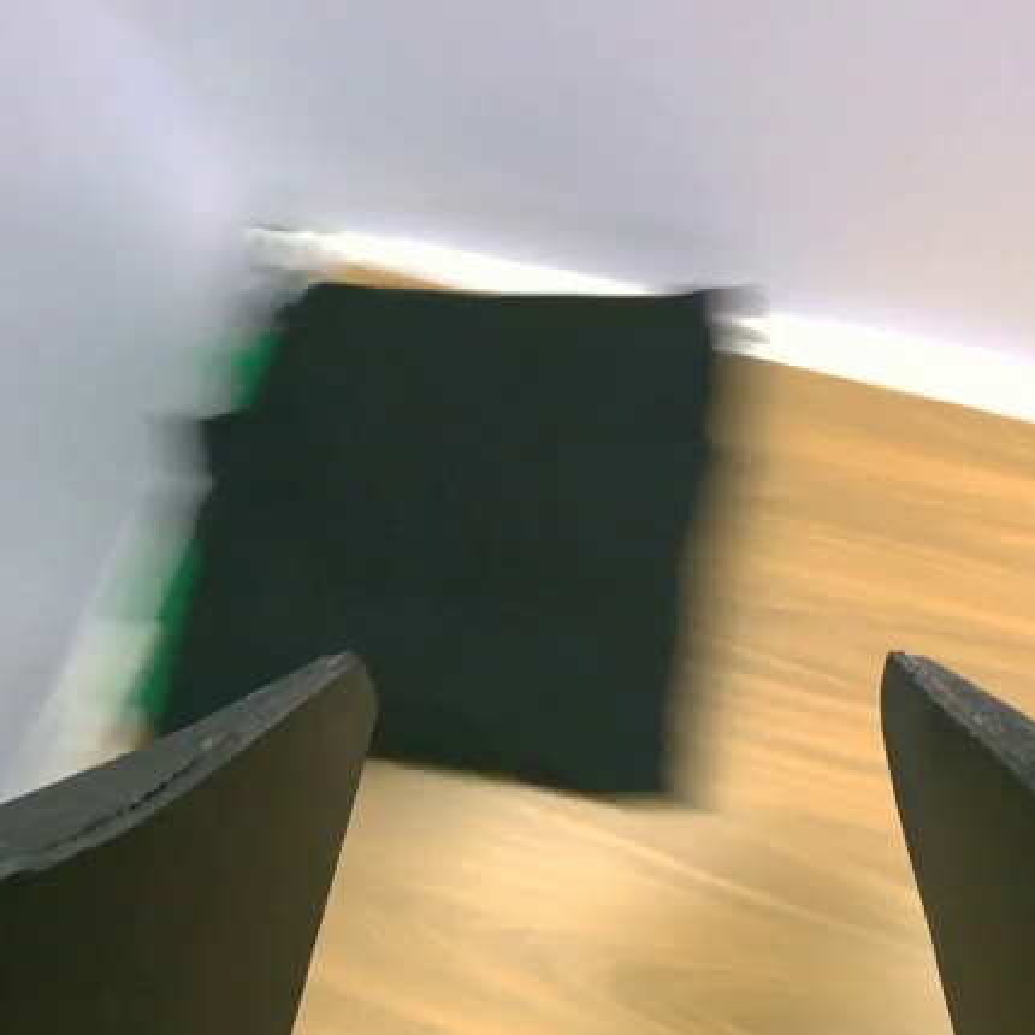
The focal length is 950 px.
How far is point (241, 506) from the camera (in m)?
0.47
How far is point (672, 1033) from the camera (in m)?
0.40
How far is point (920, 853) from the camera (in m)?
0.14
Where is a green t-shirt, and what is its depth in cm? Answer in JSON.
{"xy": [249, 379], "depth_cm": 49.8}
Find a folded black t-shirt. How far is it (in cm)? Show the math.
Location: (465, 513)
Edge pixels: (210, 490), (691, 549)
Size in pixels = √((691 − 210)² + (549 − 490)²) = 485 px
True size ≈ 24.6 cm
Depth = focal length × true size ÷ size in pixels = 950 × 24.6 ÷ 485 = 48.2 cm
